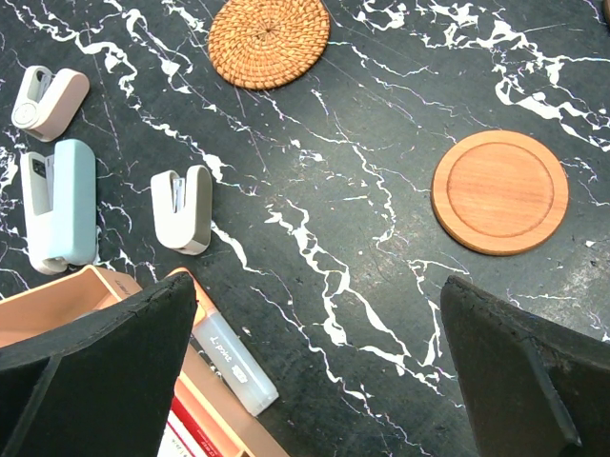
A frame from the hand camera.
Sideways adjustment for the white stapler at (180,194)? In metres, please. Left 0.104 metres.
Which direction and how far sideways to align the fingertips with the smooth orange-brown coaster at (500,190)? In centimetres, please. Right 12.4 centimetres.
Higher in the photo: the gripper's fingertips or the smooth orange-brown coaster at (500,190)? The smooth orange-brown coaster at (500,190).
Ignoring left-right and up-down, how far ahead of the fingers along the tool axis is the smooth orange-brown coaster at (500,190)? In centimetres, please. 12.0 centimetres.
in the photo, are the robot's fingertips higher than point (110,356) Yes.
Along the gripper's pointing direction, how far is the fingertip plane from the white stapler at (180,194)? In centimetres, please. 13.5 centimetres.
